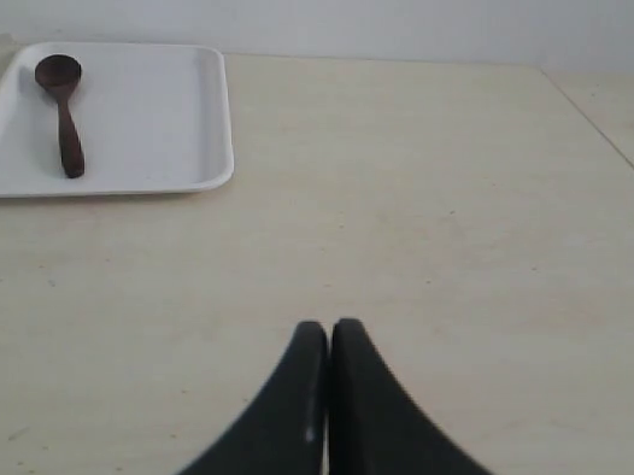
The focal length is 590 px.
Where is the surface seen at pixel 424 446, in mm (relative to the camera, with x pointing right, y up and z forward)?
(13, -26, 75)

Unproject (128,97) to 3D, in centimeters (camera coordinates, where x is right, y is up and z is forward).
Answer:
(-17.4, 13.0, 54.9)

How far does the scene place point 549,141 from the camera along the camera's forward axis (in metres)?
0.556

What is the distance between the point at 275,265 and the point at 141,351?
0.101 metres

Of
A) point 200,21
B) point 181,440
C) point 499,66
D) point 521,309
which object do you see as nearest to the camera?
point 181,440

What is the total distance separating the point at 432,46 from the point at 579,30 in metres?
0.170

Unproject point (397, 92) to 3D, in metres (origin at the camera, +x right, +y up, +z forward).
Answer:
(0.084, 0.152, 0.610)

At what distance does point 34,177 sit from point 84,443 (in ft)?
0.752

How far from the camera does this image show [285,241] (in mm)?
412

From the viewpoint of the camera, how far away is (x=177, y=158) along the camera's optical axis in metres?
0.478

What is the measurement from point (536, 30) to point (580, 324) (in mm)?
413

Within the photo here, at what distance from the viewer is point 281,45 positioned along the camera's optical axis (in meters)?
0.648

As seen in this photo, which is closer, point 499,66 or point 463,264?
point 463,264

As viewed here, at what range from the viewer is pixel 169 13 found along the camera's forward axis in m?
0.614

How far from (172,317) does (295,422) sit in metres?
0.284

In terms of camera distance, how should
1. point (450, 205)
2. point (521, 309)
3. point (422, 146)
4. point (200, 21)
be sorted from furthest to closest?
1. point (200, 21)
2. point (422, 146)
3. point (450, 205)
4. point (521, 309)

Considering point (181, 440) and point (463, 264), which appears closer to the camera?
point (181, 440)

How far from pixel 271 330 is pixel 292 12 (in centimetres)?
40.1

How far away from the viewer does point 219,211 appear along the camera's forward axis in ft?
1.417

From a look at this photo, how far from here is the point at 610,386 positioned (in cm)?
34.0

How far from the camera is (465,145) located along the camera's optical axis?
0.538 meters

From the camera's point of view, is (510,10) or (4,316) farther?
(510,10)

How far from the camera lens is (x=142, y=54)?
24.13 inches
